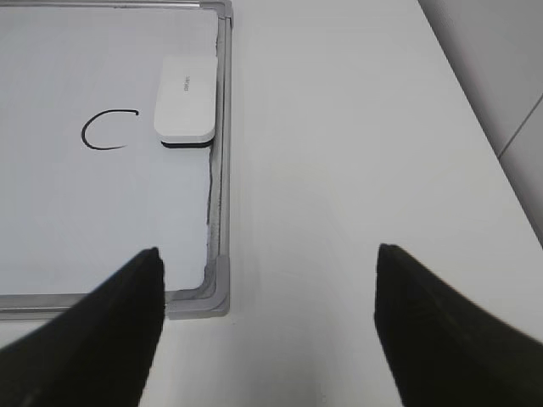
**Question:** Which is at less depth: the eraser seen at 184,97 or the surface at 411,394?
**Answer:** the surface at 411,394

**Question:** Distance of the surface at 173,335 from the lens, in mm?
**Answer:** approximately 326 millimetres

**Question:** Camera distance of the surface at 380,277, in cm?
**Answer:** approximately 11.6 centimetres

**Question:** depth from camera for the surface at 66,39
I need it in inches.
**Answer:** approximately 21.1 inches

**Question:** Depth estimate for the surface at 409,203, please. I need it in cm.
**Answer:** approximately 41.1 centimetres

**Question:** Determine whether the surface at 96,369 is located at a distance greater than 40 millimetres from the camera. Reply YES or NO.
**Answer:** YES

